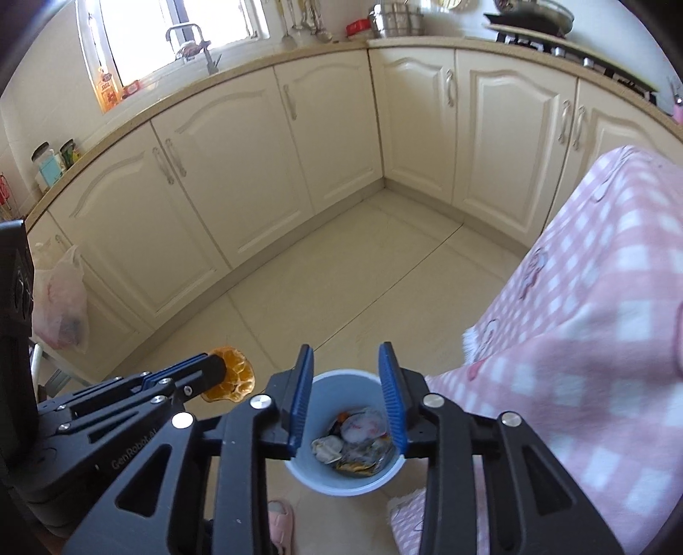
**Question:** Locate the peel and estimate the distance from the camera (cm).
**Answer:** (233, 378), 15 centimeters

